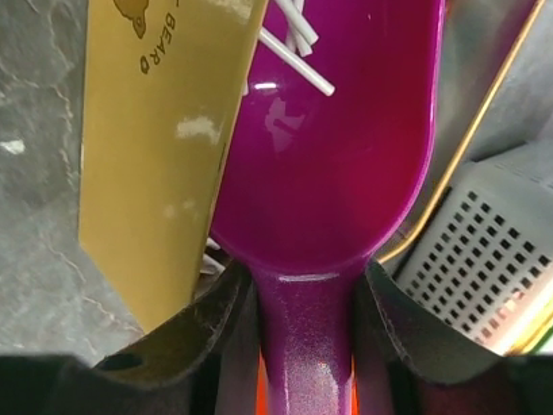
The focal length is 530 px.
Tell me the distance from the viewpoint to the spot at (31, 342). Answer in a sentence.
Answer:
The estimated depth of the spot at (31, 342) from the camera is 176 mm.
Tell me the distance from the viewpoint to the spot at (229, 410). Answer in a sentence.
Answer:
The estimated depth of the spot at (229, 410) from the camera is 80 mm.
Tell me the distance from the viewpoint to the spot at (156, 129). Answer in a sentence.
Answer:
The estimated depth of the spot at (156, 129) from the camera is 110 mm.
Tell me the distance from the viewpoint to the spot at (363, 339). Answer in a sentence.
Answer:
The estimated depth of the spot at (363, 339) from the camera is 99 mm.
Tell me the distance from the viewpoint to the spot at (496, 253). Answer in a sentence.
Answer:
The estimated depth of the spot at (496, 253) from the camera is 371 mm.
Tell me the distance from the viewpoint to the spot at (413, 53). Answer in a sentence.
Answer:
The estimated depth of the spot at (413, 53) from the camera is 112 mm.
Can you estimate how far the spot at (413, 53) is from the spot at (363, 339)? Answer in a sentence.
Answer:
A straight line from the spot at (363, 339) to the spot at (413, 53) would be 61 mm long.
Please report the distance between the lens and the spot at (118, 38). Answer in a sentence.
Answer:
The camera is separated from the spot at (118, 38) by 110 mm.
